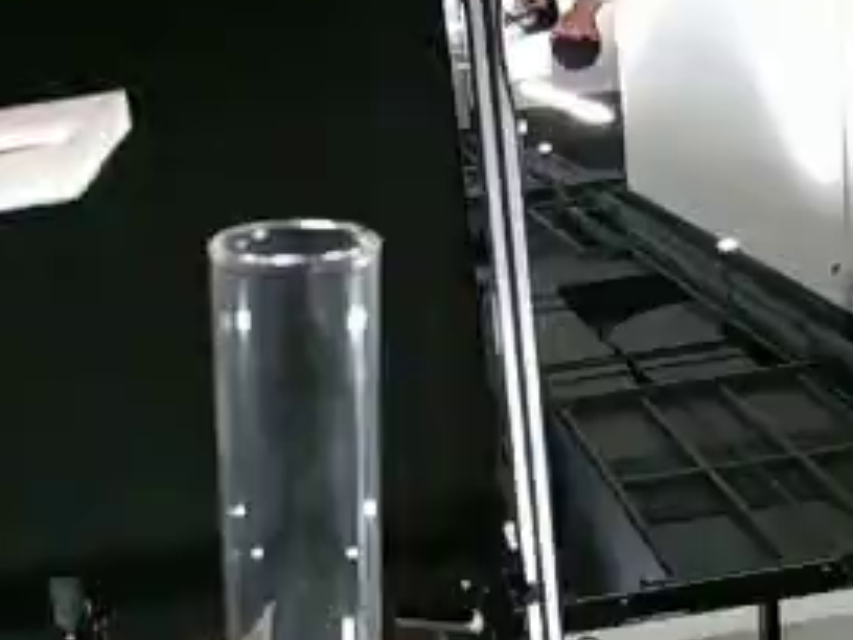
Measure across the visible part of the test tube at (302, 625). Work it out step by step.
Actual size ~ 1.8 cm
Edge pixels: (227, 626), (381, 625)
Size in pixels = sqrt((381 - 227)**2 + (626 - 625)**2) = 154 px
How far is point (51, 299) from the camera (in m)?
1.42
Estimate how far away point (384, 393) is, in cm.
148.7
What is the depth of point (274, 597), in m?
0.14
